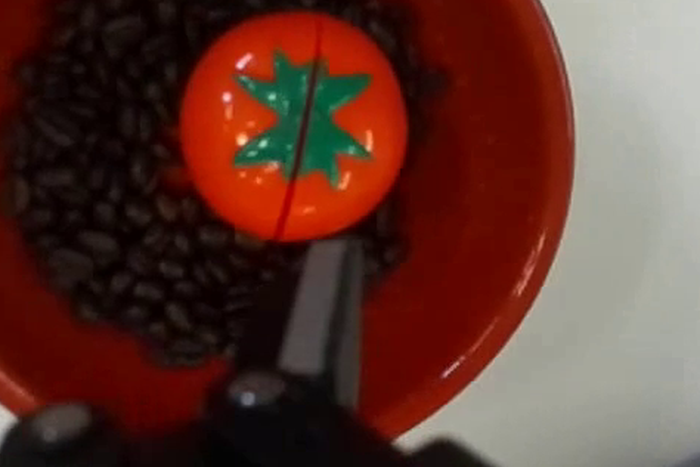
Of the tomato seen at (293,114) and the red bowl seen at (483,188), nearest the camera position is the tomato.
The breadth of the tomato seen at (293,114) is about 0.054 metres.
